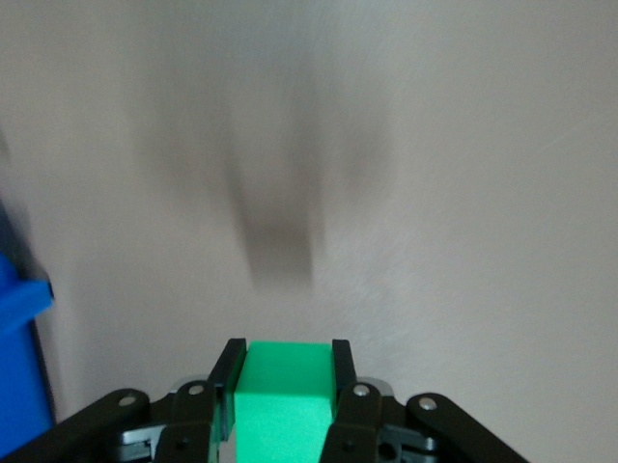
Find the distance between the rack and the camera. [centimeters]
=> I can't tell, because I don't see any rack.
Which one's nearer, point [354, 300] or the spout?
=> The camera can't see the spout from here.
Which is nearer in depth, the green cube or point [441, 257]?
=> The green cube sits closer.
